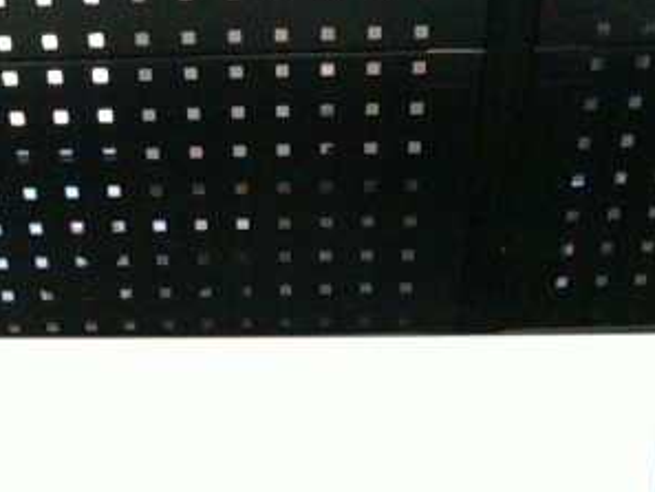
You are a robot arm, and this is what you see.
i need the depth for point <367, 407>
Report lengths in centimeters. Use a full sentence. Answer: The camera's distance to point <367, 407> comes out to 49.5 cm.
Is it point <411, 309> or point <109, 3> that's closer to the camera? Use a full sentence. Answer: Between point <411, 309> and point <109, 3>, the lens is nearest to point <109, 3>.
Camera-to-point <417, 182> range? Report lengths in centimeters. Use a full sentence. Answer: Point <417, 182> lies at roughly 78.4 cm from the camera.
Which one is closer to the lens, point <254, 62> or point <120, 479>, in this image? Use a full sentence. Answer: Of point <120, 479> and point <254, 62>, the one nearer the lens is point <120, 479>.
Compute the depth of point <596, 27> in camera coordinates. Report lengths in centimeters. Use a full sentence. Answer: The range from the camera to point <596, 27> is 72.3 cm.
